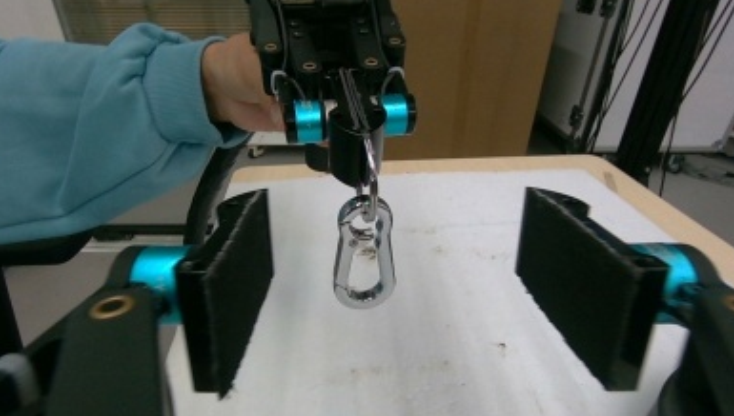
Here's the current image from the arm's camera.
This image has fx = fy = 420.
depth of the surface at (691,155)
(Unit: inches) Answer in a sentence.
The surface at (691,155) sits about 91.1 in away.
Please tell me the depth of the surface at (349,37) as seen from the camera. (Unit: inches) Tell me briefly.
About 7.4 in from the camera.
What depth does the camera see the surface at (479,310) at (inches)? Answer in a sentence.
The surface at (479,310) sits about 14.2 in away.
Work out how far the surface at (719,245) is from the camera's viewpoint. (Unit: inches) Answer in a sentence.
It's 19.0 in away.
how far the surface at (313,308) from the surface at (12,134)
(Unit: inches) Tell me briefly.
Just about 10.7 in.
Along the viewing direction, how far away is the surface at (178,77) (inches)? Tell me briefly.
About 10.8 in from the camera.
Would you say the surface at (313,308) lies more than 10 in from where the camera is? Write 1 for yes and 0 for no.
1
